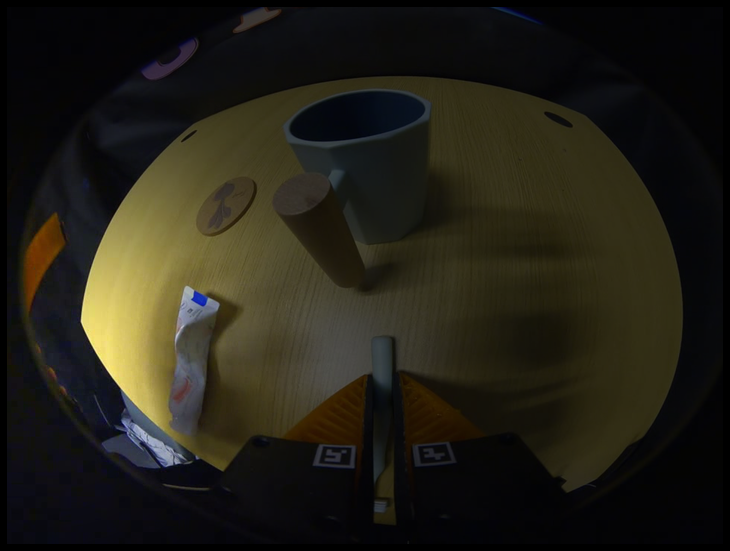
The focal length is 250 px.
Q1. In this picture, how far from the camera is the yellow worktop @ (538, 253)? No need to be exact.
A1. about 14 centimeters

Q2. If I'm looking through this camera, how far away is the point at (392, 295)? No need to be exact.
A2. about 15 centimeters

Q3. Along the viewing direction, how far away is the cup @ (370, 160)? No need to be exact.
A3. about 9 centimeters

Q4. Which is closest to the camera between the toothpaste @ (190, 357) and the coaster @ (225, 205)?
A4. the toothpaste

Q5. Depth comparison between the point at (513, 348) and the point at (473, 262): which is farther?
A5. the point at (473, 262)

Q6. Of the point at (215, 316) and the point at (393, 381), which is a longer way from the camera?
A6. the point at (215, 316)

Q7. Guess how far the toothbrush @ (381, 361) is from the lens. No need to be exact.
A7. about 13 centimeters

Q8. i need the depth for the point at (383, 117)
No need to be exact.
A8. about 12 centimeters

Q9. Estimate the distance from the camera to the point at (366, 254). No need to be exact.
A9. about 17 centimeters

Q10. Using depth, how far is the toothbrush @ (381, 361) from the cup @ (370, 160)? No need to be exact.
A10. about 12 centimeters

